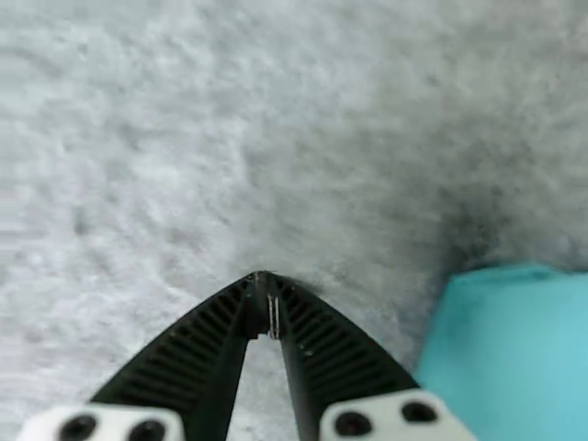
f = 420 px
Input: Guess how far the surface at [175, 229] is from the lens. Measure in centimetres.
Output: 11.0 centimetres
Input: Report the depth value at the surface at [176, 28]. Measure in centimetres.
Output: 9.1 centimetres
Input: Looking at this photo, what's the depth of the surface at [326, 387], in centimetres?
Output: 8.3 centimetres
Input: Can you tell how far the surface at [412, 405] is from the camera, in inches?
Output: 3.0 inches
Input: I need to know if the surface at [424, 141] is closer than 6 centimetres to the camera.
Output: nope
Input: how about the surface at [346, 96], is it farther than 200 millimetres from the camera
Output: nope
